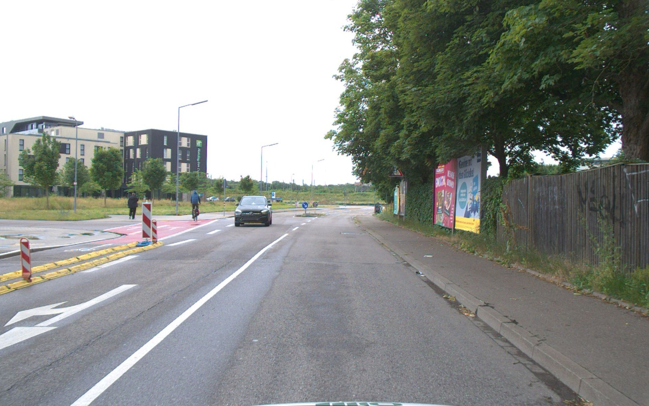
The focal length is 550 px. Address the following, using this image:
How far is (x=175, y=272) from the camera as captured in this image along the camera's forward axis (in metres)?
10.7

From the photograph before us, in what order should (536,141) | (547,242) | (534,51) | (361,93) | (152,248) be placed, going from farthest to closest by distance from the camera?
(361,93) > (536,141) > (152,248) > (547,242) > (534,51)

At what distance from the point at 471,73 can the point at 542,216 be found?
3498mm

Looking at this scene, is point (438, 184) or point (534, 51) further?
point (438, 184)

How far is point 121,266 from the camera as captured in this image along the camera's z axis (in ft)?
39.1

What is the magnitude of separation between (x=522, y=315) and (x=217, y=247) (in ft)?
36.0

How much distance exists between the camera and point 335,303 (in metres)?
7.93

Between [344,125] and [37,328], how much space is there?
22895 mm

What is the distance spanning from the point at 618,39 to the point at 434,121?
23.4 feet

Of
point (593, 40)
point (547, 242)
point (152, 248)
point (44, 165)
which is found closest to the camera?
point (593, 40)

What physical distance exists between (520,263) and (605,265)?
3138 millimetres

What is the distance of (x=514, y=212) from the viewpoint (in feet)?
46.9

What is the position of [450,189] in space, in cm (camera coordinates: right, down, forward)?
(477, -39, 2155)

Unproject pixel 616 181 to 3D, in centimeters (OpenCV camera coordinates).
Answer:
(488, -30, 930)

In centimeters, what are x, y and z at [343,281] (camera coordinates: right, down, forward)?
(25, 144, 1010)

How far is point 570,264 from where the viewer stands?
9.58 m

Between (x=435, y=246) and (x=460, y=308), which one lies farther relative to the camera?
(x=435, y=246)

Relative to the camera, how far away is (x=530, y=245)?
1311cm

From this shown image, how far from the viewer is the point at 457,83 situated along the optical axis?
12586mm

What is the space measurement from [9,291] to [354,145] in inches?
907

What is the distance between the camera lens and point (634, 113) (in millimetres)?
10485

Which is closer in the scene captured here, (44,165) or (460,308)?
(460,308)

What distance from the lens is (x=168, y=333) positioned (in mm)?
6030
